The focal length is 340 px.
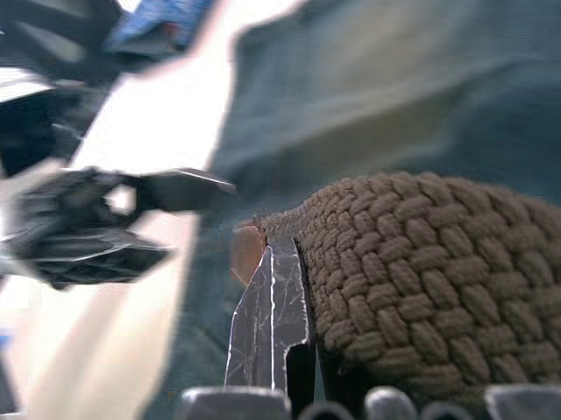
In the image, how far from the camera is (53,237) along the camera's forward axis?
16.6cm

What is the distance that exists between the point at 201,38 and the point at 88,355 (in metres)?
0.379

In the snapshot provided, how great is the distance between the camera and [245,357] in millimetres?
60

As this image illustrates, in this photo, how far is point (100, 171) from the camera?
0.667 ft

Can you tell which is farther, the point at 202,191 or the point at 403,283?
the point at 202,191

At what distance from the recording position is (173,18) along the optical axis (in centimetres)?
46.3

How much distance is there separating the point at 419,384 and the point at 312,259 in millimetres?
31

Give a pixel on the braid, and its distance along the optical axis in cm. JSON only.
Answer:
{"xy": [422, 281], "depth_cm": 5.9}

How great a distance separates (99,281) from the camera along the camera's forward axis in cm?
16.6

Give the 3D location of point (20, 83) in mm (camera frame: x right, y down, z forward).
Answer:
(-131, -64, 172)

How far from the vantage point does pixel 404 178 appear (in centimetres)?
6.8

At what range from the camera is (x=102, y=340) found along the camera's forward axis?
0.901 ft

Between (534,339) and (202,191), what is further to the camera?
(202,191)

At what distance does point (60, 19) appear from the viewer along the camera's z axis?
810 mm

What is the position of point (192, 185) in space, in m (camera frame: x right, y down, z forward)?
(-0.050, -0.014, 0.197)

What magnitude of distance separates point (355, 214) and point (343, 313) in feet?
0.066

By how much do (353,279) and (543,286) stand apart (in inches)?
1.19

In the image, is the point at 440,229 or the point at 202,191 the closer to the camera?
the point at 440,229
